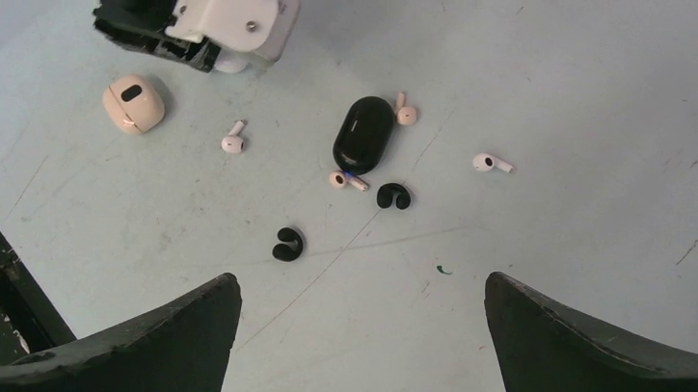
- Is the fingertip distance to the white earbud at [485, 161] shorter than 8.6 cm?
- No
- how much distance between gripper fingers and the black earbud at [285, 250]
Report lengths in centimetres. Reply in plain English.
- Distance is 18.4 cm.
- Range to the black case at [362, 139], in centimetres? Reply in plain English.
- Maybe 32.5 cm.
